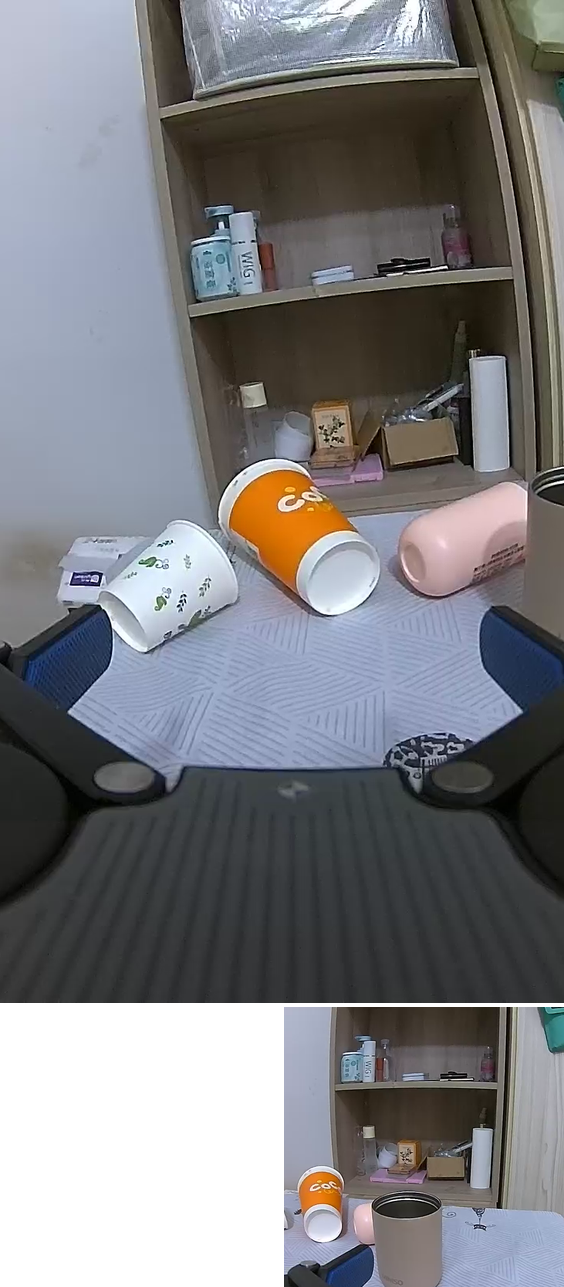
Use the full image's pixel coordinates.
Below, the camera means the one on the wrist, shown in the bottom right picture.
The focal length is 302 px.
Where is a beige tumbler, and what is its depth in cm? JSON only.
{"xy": [408, 1243], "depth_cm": 29.0}
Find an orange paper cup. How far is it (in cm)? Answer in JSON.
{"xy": [321, 1203], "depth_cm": 40.6}
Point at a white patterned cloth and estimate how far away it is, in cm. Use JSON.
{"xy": [506, 1262], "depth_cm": 38.9}
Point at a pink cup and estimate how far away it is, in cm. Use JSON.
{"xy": [363, 1228], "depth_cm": 39.4}
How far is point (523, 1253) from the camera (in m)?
0.41
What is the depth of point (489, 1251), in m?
0.42
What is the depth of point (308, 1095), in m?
1.13
